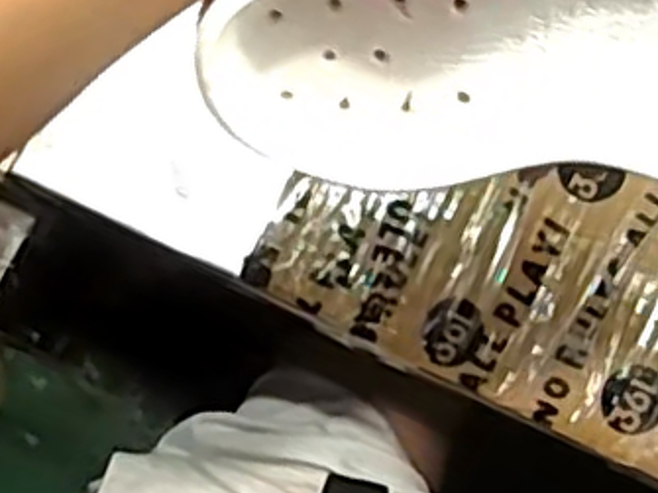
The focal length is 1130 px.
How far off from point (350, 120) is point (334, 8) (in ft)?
0.125

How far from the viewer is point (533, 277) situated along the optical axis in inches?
21.21

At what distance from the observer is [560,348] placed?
1.747ft

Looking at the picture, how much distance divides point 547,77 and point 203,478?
0.320m

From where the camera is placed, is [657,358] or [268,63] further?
[657,358]

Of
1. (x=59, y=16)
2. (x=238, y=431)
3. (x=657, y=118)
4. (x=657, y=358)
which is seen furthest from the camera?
(x=238, y=431)

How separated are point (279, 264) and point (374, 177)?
0.602ft

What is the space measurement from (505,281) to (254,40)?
226mm

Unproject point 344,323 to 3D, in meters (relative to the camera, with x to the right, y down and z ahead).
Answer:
(0.008, 0.037, 0.548)

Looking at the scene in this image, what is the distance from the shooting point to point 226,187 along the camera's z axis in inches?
22.34

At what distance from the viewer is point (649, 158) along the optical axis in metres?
0.355

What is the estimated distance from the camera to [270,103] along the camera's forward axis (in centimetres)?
36.9

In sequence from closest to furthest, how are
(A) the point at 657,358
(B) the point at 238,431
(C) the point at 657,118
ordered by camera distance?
1. (C) the point at 657,118
2. (A) the point at 657,358
3. (B) the point at 238,431

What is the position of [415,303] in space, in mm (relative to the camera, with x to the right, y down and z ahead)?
(42, 28, 545)

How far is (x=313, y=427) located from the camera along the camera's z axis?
630 mm

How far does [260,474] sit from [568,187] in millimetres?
224

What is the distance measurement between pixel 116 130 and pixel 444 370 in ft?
0.650

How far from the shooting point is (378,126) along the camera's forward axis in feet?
1.209

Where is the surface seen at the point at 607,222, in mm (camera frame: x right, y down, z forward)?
(136, -12, 542)

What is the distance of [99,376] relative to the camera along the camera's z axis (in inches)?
50.65

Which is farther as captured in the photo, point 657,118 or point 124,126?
point 124,126

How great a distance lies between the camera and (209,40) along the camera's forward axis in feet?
1.123

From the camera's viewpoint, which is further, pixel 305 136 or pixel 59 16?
pixel 305 136
